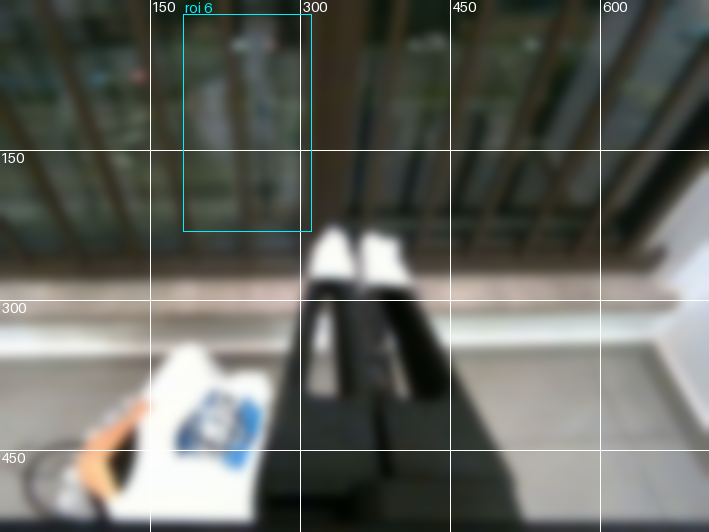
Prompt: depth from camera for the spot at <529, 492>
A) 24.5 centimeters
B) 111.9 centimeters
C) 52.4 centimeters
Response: B

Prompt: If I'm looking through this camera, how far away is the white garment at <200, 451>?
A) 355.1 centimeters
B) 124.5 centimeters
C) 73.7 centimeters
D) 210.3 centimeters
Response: C

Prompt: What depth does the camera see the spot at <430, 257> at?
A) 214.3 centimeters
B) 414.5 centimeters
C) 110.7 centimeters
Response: C

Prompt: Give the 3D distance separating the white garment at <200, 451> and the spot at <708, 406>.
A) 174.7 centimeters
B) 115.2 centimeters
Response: B

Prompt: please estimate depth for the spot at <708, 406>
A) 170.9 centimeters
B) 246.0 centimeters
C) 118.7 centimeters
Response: C

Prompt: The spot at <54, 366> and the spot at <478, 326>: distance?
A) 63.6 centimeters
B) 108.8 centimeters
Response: B

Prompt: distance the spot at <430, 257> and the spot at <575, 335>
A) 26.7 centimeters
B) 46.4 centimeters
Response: B

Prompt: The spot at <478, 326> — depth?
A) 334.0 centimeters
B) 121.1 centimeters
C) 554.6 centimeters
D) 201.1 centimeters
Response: B

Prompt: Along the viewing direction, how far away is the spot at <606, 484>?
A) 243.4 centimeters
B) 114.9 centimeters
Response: B

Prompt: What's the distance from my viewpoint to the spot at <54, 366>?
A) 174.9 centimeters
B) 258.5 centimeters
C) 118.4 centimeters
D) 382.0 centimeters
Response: C

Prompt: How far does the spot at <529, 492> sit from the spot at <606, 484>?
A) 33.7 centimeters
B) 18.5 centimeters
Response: B

